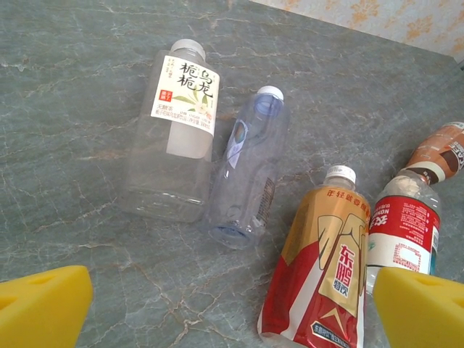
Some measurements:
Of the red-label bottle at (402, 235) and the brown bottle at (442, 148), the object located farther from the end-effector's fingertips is the brown bottle.
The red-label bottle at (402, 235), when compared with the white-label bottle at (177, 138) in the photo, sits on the right.
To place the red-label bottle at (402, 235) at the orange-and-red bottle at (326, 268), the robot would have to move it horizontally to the left in the image.
